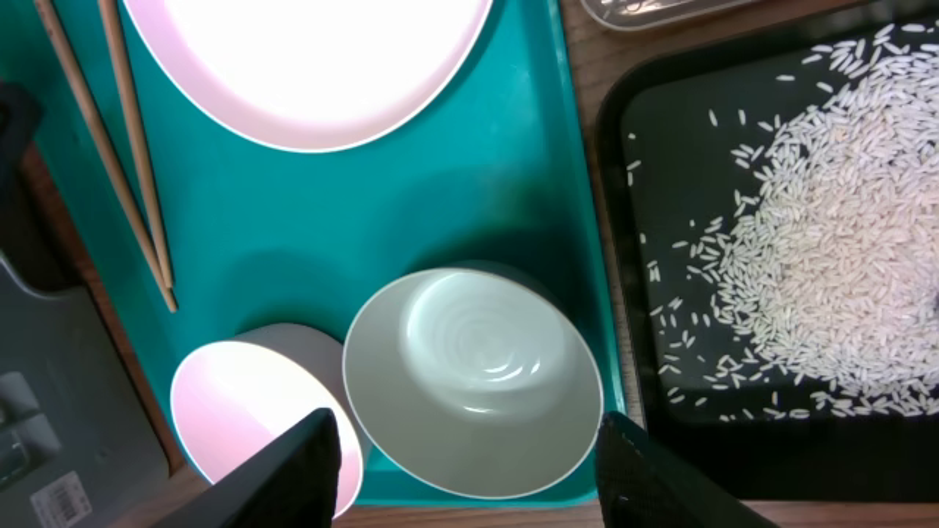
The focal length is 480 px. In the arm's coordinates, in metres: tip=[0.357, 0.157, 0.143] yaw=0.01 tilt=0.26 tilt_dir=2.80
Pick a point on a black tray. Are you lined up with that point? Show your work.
Black tray: pixel (826, 456)
Where the gripper would land: (539, 236)
Offset right in the image ≈ 0.142 m
Offset up in the image ≈ -0.097 m
Image right, in the arm's axes = (cos(yaw), sin(yaw)) = (cos(0.01), sin(0.01)) = (1.000, 0.010)
Image up, in the arm's axes = (-sin(yaw), cos(yaw)) = (-0.010, 1.000)
Move = offset right × image right + offset up × image up = 0.142 × (1.000, 0.010) + (-0.097) × (-0.010, 1.000) = (0.143, -0.096) m
Target = tip + move = (0.357, 0.157) + (0.143, -0.096) = (0.500, 0.061) m
Distance to move = √(0.143² + (-0.096)²) = 0.172 m
Lined up (within 0.02 m)? 0.172 ≥ 0.02, so no
